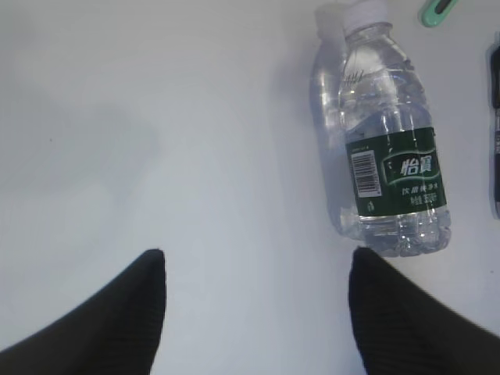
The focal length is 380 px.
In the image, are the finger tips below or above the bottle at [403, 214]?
Below.

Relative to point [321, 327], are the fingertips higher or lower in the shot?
Higher.

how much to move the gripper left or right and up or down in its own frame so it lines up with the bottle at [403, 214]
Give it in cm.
9.7 centimetres to the right, 4.2 centimetres down.

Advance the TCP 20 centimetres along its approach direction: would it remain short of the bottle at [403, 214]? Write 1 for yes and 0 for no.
0

